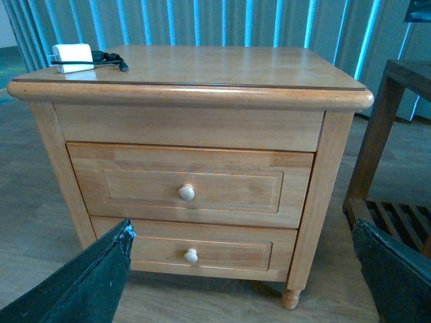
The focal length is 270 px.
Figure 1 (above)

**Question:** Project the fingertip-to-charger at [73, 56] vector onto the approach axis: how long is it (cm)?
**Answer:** roughly 33.3 cm

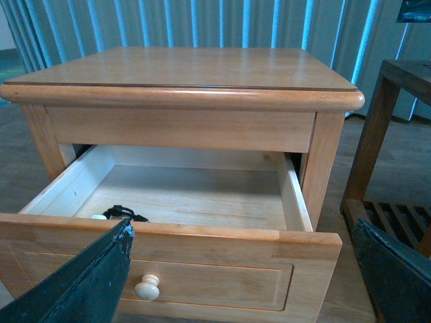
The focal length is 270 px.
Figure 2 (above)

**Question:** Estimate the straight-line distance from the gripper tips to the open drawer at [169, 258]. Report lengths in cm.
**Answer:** roughly 18.7 cm

